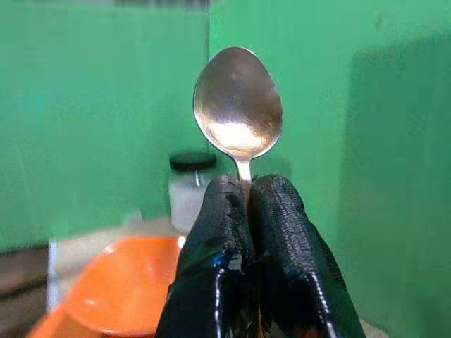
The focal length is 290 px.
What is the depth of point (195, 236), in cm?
6.7
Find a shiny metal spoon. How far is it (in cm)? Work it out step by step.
Position in the image: (237, 105)
Opposite edges: (210, 142), (279, 99)
Size in the image = sqrt((279 - 210)^2 + (142 - 99)^2) = 81 px
Actual size: about 3.7 cm
Depth = focal length * actual size / size in the image = 290 * 3.7 / 81 = 13.2 cm
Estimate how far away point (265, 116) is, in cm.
12.5
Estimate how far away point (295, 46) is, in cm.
37.9
